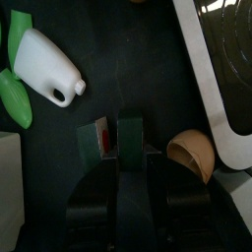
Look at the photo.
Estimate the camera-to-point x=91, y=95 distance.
0.170 metres
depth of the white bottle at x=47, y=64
0.154 metres
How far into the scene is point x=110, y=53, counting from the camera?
0.162 metres
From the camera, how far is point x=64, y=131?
0.183 metres
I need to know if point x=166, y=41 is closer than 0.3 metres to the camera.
yes
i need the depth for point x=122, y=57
0.161 metres
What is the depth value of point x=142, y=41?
0.156 metres
